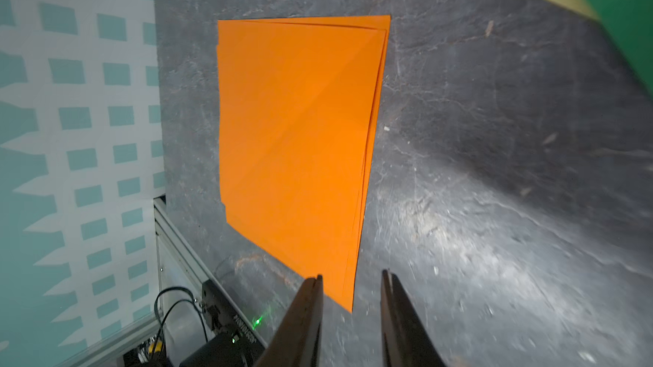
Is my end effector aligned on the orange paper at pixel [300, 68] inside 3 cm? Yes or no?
no

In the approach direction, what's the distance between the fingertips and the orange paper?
13.7 cm forward.

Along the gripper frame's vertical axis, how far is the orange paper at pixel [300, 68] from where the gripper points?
5.9 cm up.

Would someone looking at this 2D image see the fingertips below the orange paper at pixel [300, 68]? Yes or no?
Yes.

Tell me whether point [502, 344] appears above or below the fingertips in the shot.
Below.

